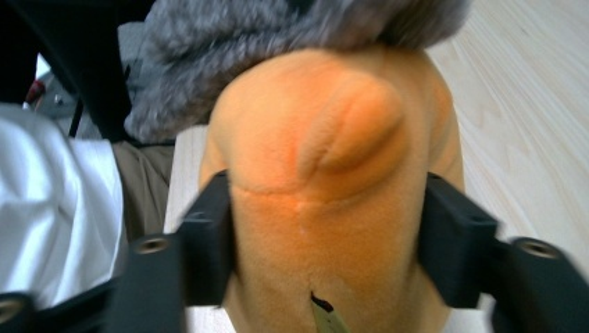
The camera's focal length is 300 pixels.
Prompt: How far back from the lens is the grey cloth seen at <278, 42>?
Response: Around 7.7 centimetres.

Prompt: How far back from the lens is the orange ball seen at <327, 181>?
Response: Around 6.9 centimetres.

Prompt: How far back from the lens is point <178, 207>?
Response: Around 19.9 centimetres.

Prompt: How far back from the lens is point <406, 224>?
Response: Around 7.6 centimetres.

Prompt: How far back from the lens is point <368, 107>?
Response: Around 6.5 centimetres.

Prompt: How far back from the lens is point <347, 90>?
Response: Around 6.7 centimetres.

